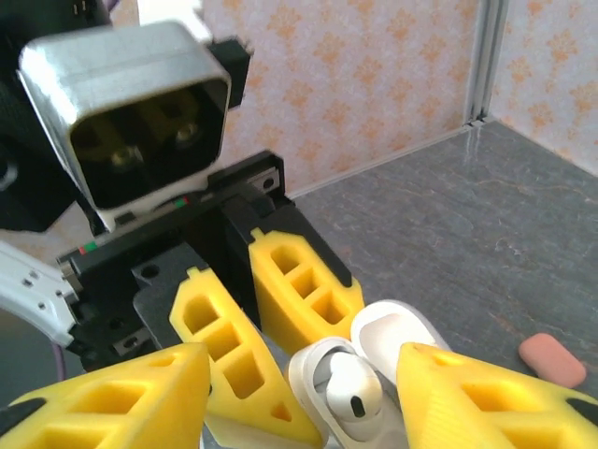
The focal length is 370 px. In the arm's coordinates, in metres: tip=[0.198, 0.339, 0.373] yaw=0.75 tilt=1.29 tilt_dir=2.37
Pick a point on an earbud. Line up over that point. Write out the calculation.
Earbud: pixel (353, 393)
Where the gripper would land: (310, 377)
Gap right in the picture ≈ 0.012 m
Gap up in the picture ≈ -0.006 m
Picture right, in the arm's axes = (cos(yaw), sin(yaw)) = (cos(0.75), sin(0.75)) = (0.732, 0.682)
Picture up, in the arm's axes = (-sin(yaw), cos(yaw)) = (-0.682, 0.732)
Move = gap right × picture right + gap up × picture up = 0.012 × (0.732, 0.682) + (-0.006) × (-0.682, 0.732) = (0.013, 0.004) m
Goal = tip + move = (0.198, 0.339) + (0.013, 0.004) = (0.211, 0.343) m
Length of the move = √(0.013² + 0.004²) = 0.014 m
Lined up to begin with (within 0.02 m)? 0.014 < 0.02, so yes
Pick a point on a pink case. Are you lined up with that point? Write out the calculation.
Pink case: pixel (551, 360)
Where the gripper would land: (310, 377)
Gap right in the picture ≈ 0.217 m
Gap up in the picture ≈ 0.144 m
Picture right, in the arm's axes = (cos(yaw), sin(yaw)) = (cos(0.75), sin(0.75)) = (0.732, 0.682)
Picture up, in the arm's axes = (-sin(yaw), cos(yaw)) = (-0.682, 0.732)
Move = gap right × picture right + gap up × picture up = 0.217 × (0.732, 0.682) + 0.144 × (-0.682, 0.732) = (0.061, 0.253) m
Goal = tip + move = (0.198, 0.339) + (0.061, 0.253) = (0.259, 0.592) m
Length of the move = √(0.061² + 0.253²) = 0.260 m
Lined up (within 0.02 m)? 0.260 ≥ 0.02, so no
